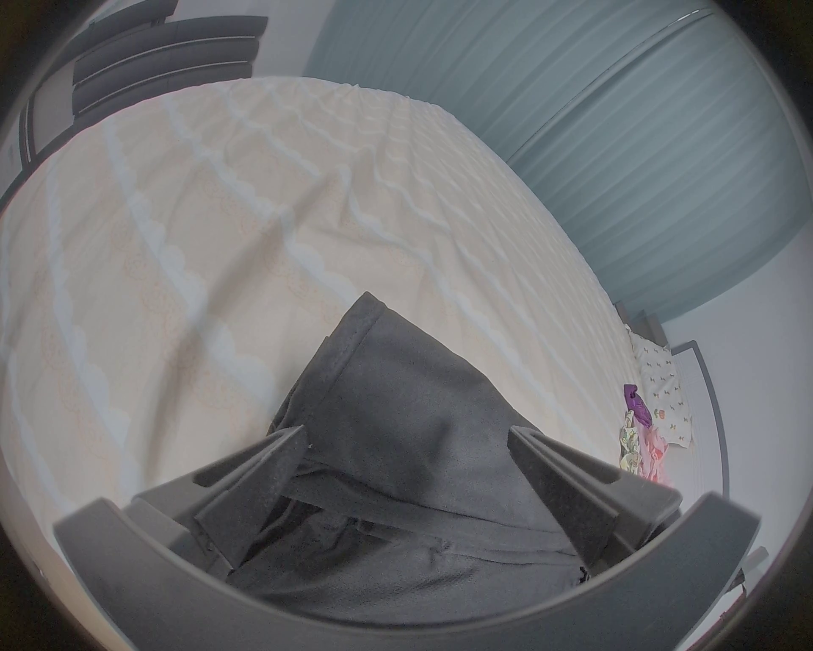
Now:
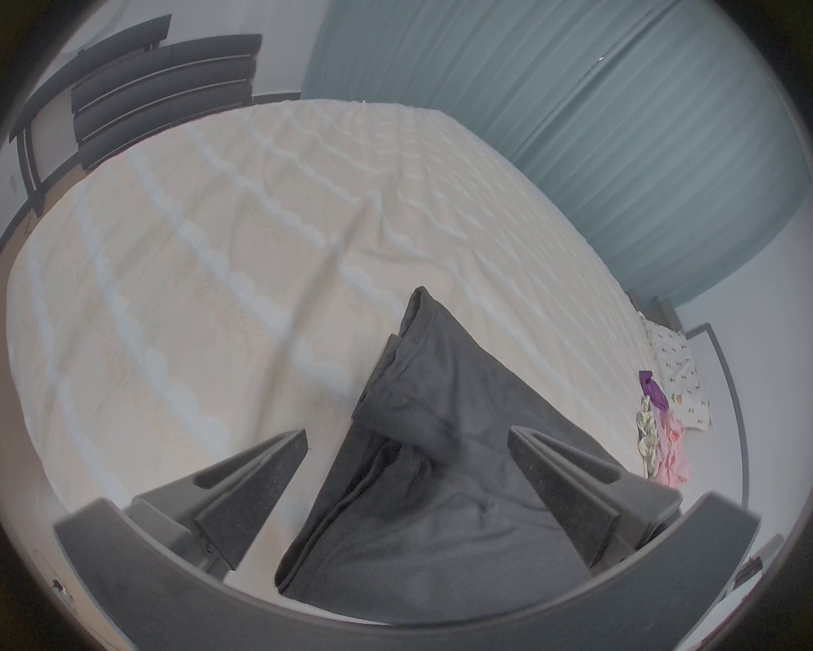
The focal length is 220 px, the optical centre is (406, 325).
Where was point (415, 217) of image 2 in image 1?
[390, 199]
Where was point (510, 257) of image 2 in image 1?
[496, 253]
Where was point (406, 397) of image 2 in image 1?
[343, 409]
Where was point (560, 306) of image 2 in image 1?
[547, 311]
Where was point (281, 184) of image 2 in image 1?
[243, 155]
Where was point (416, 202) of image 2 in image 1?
[394, 184]
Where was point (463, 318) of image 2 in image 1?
[433, 314]
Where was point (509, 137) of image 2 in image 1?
[508, 139]
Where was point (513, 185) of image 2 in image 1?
[507, 184]
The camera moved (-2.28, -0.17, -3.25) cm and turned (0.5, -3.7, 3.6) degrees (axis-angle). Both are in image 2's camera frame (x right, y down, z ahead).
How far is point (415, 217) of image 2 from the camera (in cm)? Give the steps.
Same point in image 1: (390, 199)
Lens distortion: too large to triangulate
Depth by eye ≈ 25.4 cm
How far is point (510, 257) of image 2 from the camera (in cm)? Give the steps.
Same point in image 1: (496, 253)
Lens distortion: too large to triangulate
Depth by eye ≈ 32.1 cm
